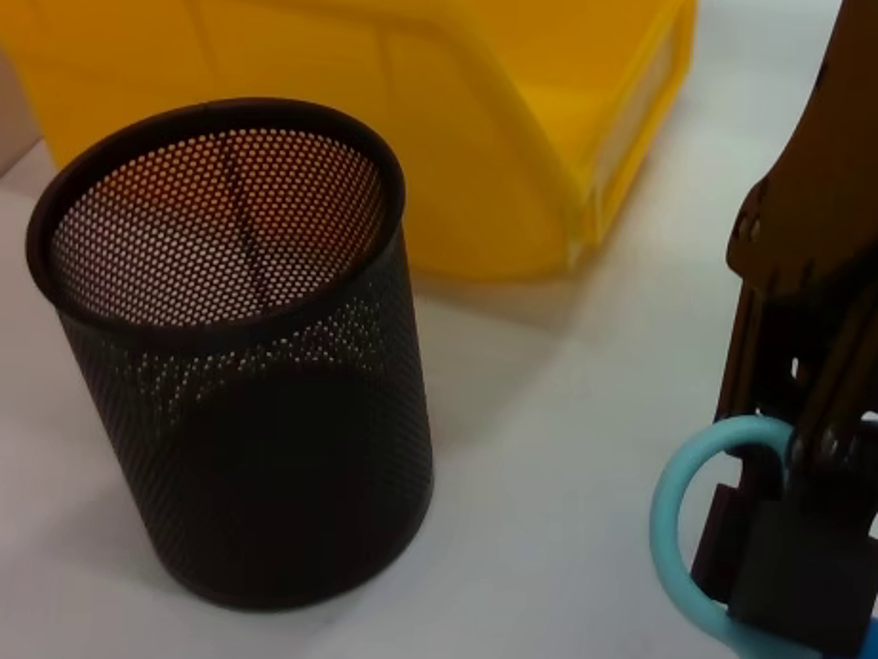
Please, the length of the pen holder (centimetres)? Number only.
13.0
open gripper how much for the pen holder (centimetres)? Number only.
7.6
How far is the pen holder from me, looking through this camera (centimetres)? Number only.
24.2
